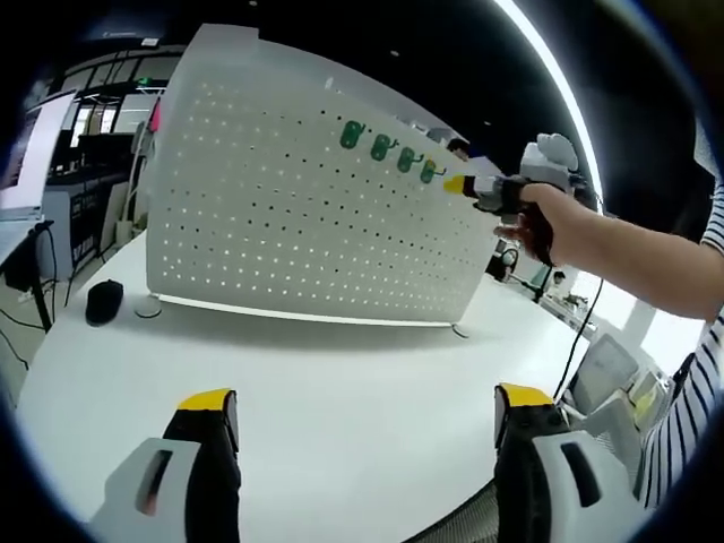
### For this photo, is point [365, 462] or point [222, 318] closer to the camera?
Point [365, 462], it seems.

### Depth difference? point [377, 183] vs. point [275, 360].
Around 59 millimeters, I think.

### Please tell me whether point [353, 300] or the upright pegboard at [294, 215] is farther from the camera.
Point [353, 300] is farther.

